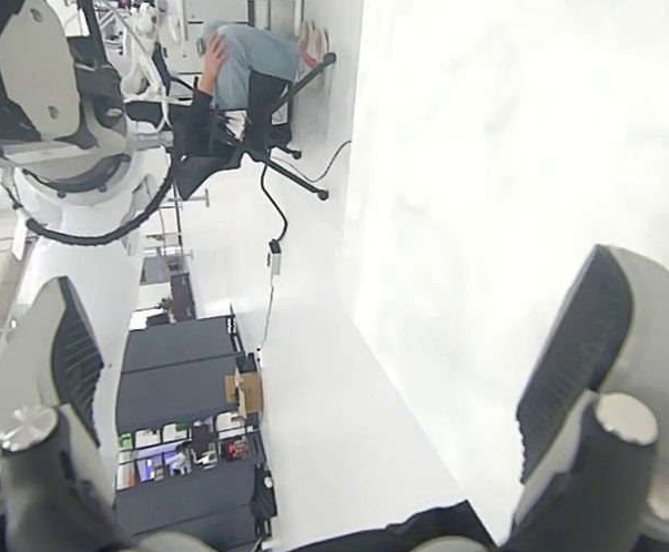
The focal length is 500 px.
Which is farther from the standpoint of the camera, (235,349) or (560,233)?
(235,349)

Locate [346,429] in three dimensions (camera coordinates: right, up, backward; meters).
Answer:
(0.058, -0.816, -2.738)

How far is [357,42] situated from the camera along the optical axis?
77.61 inches

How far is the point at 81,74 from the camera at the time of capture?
0.712ft

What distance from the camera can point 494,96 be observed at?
0.281 metres

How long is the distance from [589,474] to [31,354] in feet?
0.313

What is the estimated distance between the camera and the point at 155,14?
2.461m

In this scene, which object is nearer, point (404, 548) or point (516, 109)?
point (516, 109)

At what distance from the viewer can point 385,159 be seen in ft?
1.359

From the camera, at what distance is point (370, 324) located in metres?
0.484

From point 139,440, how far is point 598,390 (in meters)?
5.086

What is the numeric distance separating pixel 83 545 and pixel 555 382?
78 mm

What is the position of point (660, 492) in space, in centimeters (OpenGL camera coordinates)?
(4.7, -3.1, -7.6)

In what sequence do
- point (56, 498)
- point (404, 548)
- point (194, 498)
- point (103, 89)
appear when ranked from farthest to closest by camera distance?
1. point (194, 498)
2. point (404, 548)
3. point (103, 89)
4. point (56, 498)

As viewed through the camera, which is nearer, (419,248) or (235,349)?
(419,248)

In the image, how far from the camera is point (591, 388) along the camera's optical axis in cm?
8.0

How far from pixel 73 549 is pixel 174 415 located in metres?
4.809

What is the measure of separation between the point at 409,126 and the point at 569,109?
0.497 feet

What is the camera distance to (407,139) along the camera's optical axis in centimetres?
37.5

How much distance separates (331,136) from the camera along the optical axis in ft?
7.947

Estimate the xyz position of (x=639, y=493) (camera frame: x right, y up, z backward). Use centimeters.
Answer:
(4.0, -2.9, -7.0)

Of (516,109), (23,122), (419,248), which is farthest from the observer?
(419,248)
